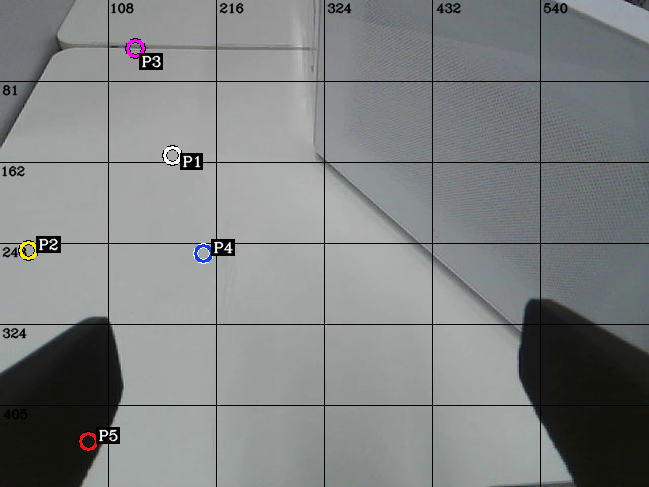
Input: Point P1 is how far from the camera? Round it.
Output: Roughly 0.56 m
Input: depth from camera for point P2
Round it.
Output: Roughly 0.46 m
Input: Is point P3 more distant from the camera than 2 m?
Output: No
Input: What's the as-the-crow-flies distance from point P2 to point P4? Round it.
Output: Roughly 0.16 m
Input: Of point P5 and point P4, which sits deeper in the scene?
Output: Point P4
